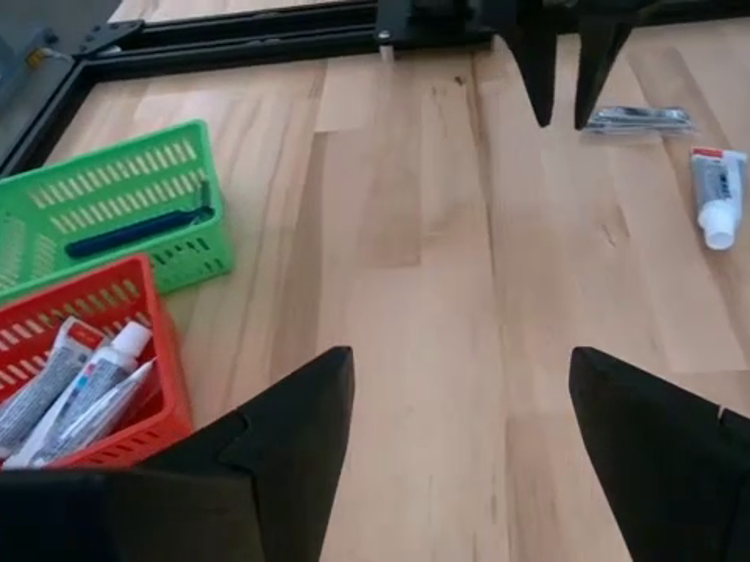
The distance separating the sachet at column 638, row 119 from the fingertips is 35.2 cm.
The lateral offset of the tube at column 716, row 194 from the gripper fingertips is 18.1 cm to the right.
Moving straight along its axis, the tool tip reaches the level of the tube at column 716, row 194 after 23.0 cm.
